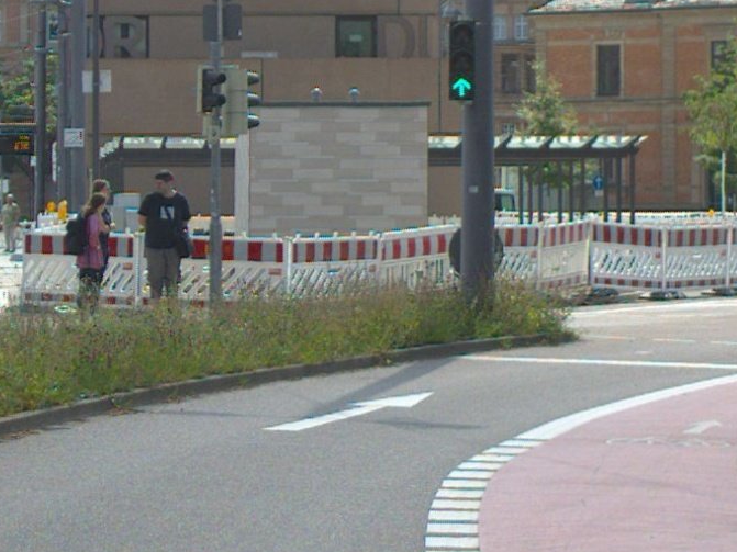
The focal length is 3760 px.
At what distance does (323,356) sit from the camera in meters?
31.5

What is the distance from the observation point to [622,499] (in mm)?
20083

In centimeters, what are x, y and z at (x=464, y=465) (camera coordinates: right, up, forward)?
(57, -112, 2247)

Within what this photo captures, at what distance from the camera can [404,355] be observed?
33.4m

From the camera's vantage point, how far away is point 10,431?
23.0 meters

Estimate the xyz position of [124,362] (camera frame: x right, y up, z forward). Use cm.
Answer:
(-175, -62, 2712)

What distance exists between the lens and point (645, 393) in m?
30.4

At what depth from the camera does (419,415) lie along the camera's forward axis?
27.2 m

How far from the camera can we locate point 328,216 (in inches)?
2236

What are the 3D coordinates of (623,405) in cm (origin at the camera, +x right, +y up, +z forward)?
(191, -97, 2849)

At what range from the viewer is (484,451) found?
2379cm

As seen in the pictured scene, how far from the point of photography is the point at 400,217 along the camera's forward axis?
2239 inches
